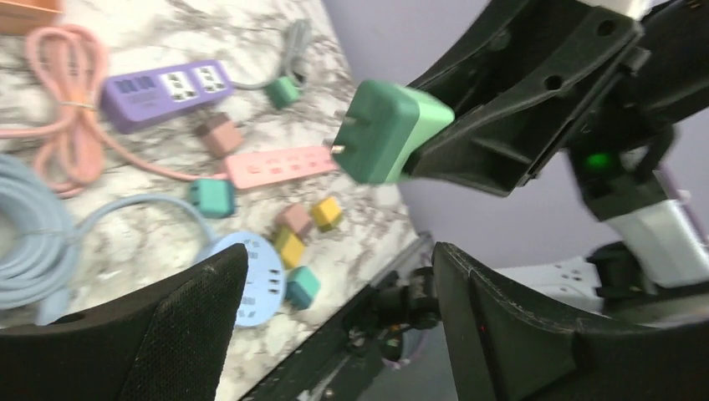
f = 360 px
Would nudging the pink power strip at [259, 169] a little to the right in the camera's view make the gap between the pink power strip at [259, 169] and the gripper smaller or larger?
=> smaller
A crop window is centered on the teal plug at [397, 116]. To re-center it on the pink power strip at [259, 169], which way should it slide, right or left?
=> left
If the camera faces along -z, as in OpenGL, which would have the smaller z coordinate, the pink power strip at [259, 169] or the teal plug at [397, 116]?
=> the pink power strip
